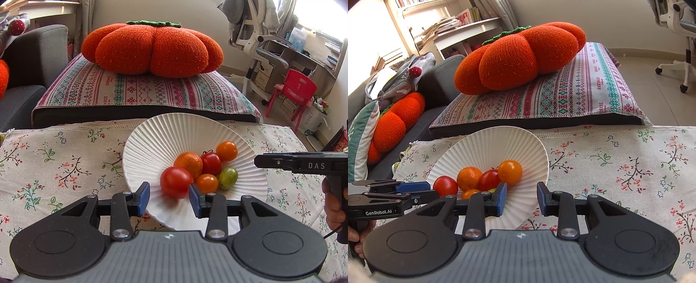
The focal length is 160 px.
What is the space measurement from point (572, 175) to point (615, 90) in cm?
17.0

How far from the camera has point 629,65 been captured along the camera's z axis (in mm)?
1133

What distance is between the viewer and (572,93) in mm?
270

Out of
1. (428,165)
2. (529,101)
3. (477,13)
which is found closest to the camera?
(529,101)

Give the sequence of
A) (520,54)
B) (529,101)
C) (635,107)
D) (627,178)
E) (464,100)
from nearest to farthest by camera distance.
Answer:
(627,178) → (635,107) → (520,54) → (529,101) → (464,100)

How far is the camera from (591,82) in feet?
0.876

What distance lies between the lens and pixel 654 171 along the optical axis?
0.167 meters

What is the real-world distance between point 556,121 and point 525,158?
96 mm

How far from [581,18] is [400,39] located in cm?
179.5

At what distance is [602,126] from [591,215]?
218 mm

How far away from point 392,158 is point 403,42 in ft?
3.981

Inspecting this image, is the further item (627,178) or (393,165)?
(393,165)

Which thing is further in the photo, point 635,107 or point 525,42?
point 525,42

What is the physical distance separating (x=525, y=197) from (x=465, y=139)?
17.6 cm

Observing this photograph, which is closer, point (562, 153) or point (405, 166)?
point (562, 153)

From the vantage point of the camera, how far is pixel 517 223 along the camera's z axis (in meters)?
0.157

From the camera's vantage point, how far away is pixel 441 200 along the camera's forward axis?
0.081m

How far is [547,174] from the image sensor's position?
0.187 m

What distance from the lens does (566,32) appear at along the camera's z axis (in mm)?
262

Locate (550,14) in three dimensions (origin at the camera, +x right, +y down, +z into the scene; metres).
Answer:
(0.340, -1.472, 1.328)

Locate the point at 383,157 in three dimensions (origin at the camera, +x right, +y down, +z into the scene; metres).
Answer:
(-0.507, 0.035, 0.436)

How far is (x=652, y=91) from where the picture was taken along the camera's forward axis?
0.770 m

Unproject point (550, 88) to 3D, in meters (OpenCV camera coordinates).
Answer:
(0.058, -0.116, 0.299)
